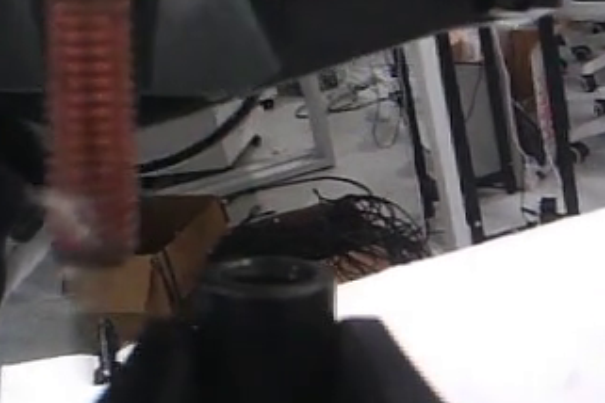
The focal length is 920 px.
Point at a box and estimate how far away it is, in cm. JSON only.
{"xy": [146, 289], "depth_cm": 193.5}
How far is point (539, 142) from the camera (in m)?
2.382
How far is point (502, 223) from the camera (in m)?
2.261
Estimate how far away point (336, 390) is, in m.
0.108
